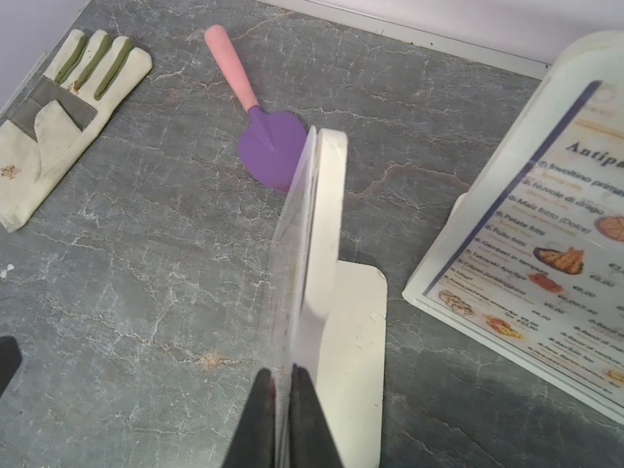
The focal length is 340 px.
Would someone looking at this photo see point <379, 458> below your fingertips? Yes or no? yes
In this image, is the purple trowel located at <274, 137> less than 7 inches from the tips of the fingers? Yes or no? no
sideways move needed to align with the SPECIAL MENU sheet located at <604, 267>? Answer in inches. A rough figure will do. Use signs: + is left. -6
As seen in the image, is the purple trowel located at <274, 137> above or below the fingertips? above
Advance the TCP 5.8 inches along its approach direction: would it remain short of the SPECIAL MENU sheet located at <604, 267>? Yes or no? no
